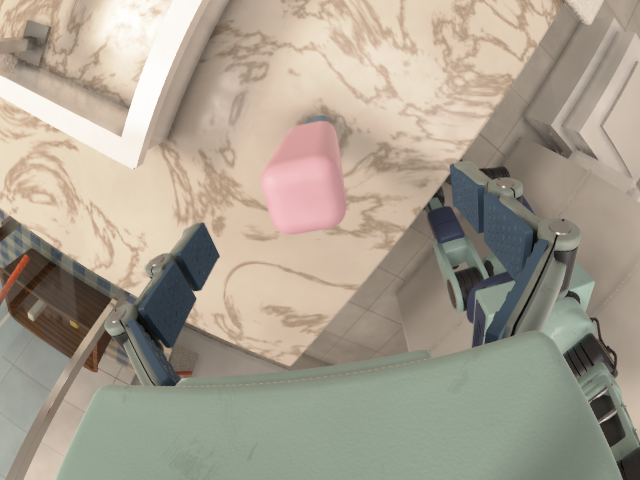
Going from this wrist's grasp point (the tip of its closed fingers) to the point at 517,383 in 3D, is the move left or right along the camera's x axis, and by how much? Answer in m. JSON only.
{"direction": "right", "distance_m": 0.024}

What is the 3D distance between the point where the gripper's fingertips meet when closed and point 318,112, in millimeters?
443

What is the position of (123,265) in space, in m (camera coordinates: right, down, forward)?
(-0.536, 0.070, 0.750)

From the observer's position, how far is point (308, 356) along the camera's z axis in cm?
215.5

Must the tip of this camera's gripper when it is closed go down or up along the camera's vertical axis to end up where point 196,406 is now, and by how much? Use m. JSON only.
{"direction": "down", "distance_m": 0.044}

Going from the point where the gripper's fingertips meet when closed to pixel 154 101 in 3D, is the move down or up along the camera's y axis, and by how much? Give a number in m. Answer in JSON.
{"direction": "up", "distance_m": 0.199}

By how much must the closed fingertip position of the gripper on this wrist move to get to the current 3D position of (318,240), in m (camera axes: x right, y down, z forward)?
(-0.007, 0.016, 0.523)

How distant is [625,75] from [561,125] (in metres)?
0.43

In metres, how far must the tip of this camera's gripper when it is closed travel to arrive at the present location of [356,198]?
0.48

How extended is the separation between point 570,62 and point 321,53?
1399 mm

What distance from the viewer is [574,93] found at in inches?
38.33

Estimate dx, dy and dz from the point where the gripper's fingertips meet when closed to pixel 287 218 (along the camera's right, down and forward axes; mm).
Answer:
(-30, -2, 84)

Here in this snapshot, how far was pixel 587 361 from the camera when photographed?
1.233 feet

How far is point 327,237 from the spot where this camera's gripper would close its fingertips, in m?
0.52

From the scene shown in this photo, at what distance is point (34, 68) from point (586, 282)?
1324mm

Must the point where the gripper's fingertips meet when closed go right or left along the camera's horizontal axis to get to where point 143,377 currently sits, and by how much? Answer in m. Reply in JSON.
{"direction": "left", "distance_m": 0.062}

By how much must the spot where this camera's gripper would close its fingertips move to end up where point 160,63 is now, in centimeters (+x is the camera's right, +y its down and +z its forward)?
(-24.2, -24.9, 21.3)

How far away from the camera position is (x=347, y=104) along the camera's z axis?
0.55 m

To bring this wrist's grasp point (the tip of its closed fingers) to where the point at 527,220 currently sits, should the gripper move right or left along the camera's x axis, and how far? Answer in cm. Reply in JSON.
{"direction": "right", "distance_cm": 7.1}

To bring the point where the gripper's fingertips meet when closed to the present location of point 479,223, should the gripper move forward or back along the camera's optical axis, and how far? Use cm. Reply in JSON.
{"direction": "back", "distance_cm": 3.7}
